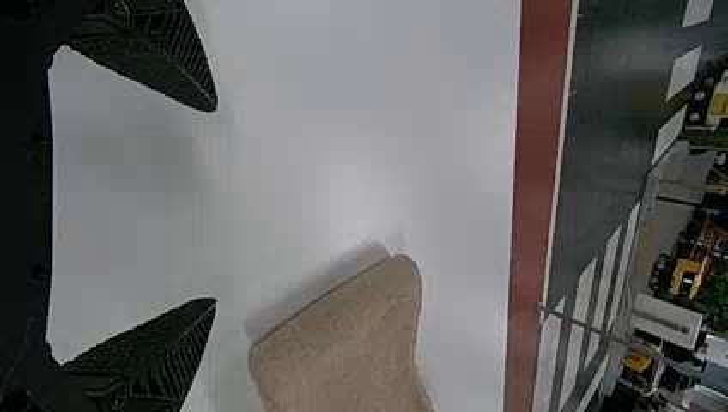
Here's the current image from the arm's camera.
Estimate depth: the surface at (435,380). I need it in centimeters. 49.7 centimeters.
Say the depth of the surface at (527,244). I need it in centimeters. 279.5 centimeters.
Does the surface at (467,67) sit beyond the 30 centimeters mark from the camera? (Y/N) Y.
